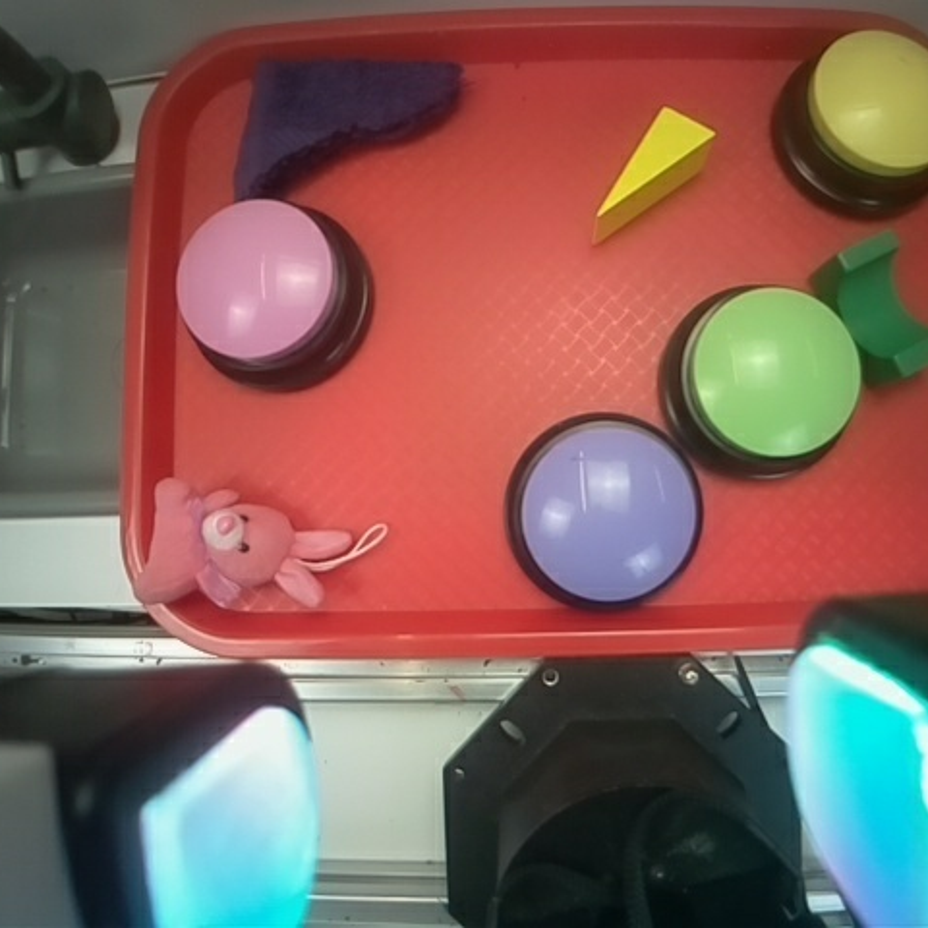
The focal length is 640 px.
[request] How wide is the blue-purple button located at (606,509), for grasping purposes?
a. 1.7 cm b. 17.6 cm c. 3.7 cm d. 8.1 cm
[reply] d
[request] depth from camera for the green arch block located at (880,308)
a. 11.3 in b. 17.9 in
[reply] a
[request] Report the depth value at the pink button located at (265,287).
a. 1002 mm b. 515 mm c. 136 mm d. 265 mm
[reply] d
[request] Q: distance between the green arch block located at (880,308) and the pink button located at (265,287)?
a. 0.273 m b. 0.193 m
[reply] a
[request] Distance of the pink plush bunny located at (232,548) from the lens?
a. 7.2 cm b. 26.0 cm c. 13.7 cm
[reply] b
